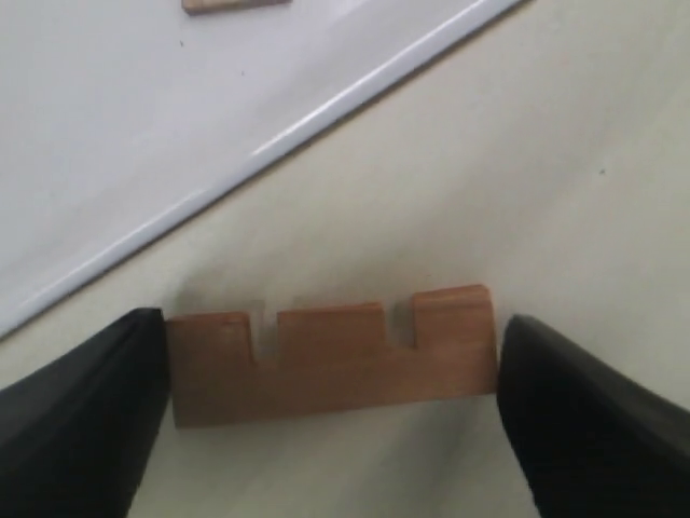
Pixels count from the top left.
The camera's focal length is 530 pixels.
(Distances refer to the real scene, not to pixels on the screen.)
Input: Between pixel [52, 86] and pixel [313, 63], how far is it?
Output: Around 6.5 cm, point to point.
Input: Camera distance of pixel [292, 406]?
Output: Looks like 12.8 cm.
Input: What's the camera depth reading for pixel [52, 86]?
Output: 13.2 cm or so.
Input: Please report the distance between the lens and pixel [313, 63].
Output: Approximately 13.2 cm.
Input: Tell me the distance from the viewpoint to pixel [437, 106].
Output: Its depth is about 13.6 cm.
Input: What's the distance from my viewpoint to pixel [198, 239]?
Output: Depth: 13.6 cm.
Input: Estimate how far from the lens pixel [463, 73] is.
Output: Looks like 13.5 cm.
